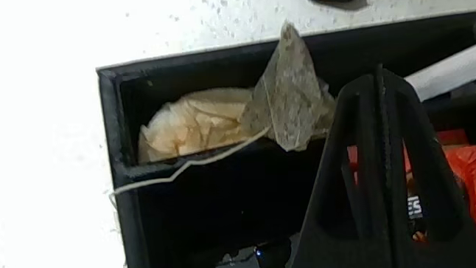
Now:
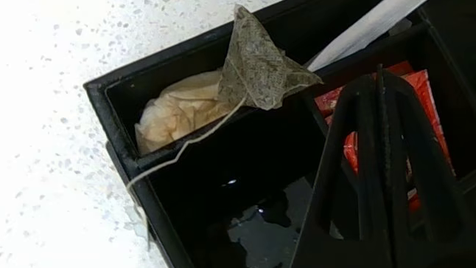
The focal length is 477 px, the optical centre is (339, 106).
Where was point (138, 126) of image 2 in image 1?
[144, 129]
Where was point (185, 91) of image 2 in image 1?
[207, 104]
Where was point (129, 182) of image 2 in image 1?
[113, 191]
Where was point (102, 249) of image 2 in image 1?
[79, 250]
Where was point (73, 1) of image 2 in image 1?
out of view
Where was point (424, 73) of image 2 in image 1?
out of view
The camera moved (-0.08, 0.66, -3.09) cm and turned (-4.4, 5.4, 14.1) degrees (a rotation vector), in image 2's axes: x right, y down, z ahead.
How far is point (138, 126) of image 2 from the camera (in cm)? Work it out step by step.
In image 1: (144, 129)
Lens distortion: small
Without the rotation = (144, 129) rotated by (4.4, -5.4, -14.1) degrees = (98, 147)
Disparity in x = 98 − 138 = -40 px
Pixels from centre = 98 − 339 = -241 px
Depth = (focal length × move right − pixels from centre × move ahead) / disparity = (477 × (-0.08) − (-241) × (-3.09)) / (-40) = (-38.16 − 744.69) / (-40) = -782.85 / (-40) = 19.6 cm
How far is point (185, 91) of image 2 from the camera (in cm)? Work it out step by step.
In image 1: (207, 104)
Lens distortion: small
Without the rotation = (207, 104) rotated by (4.4, -5.4, -14.1) degrees = (157, 106)
Disparity in x = 157 − 185 = -28 px
Pixels from centre = 157 − 339 = -182 px
Depth = (focal length × move right − pixels from centre × move ahead) / disparity = (477 × (-0.08) − (-182) × (-3.09)) / (-28) = (-38.16 − 562.38) / (-28) = -600.54 / (-28) = 21.4 cm
